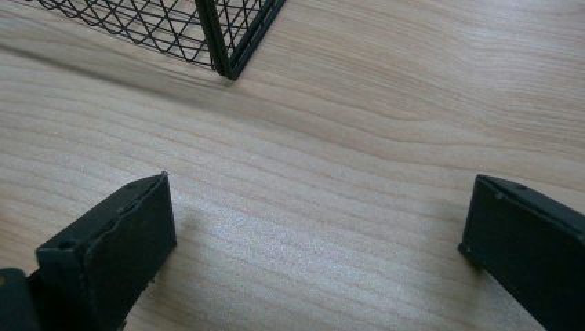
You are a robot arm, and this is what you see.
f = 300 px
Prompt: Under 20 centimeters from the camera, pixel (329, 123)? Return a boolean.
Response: True

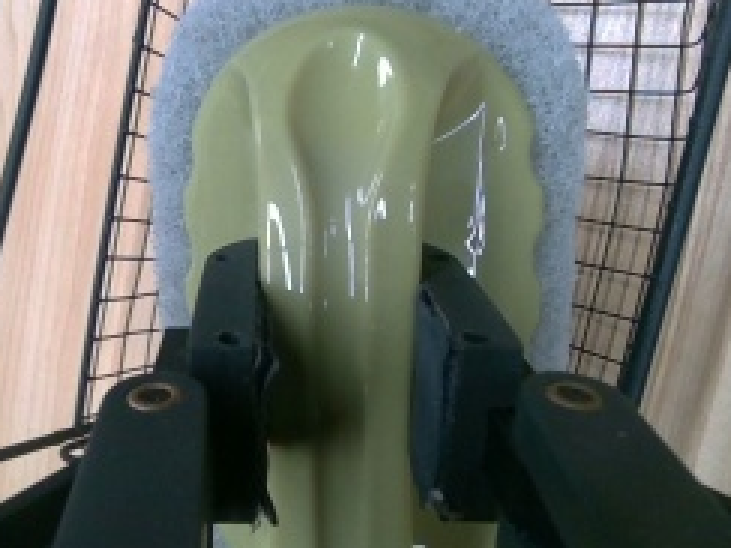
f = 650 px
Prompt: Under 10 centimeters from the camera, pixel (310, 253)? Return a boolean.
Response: True

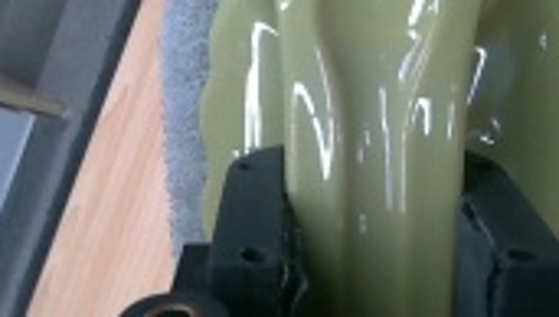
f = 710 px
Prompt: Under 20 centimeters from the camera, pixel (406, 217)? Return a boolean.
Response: True

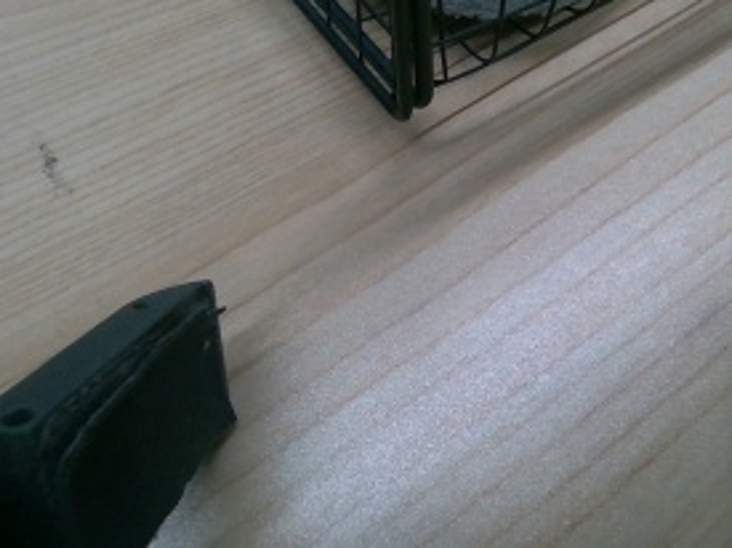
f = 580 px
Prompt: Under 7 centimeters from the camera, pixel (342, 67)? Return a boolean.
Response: False

